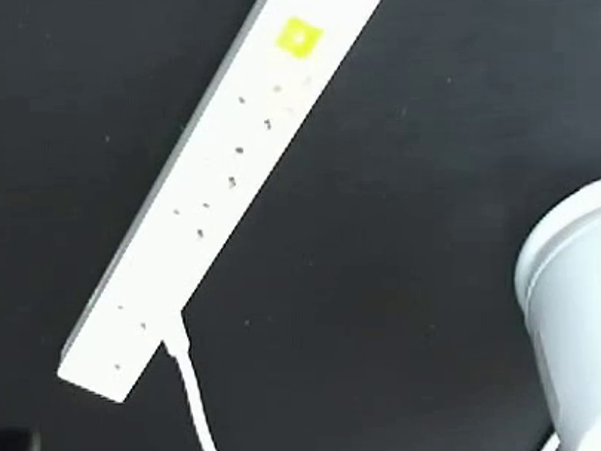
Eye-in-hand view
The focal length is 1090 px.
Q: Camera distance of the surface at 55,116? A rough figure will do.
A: About 65 cm
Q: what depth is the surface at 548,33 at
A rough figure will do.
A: About 63 cm
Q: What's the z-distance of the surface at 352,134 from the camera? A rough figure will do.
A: About 66 cm
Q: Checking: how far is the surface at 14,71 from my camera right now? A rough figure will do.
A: About 64 cm
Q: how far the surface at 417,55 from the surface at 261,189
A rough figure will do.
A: About 12 cm
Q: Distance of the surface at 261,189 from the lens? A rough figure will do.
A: About 68 cm
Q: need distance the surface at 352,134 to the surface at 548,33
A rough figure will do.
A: About 12 cm
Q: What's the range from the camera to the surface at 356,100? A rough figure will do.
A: About 65 cm
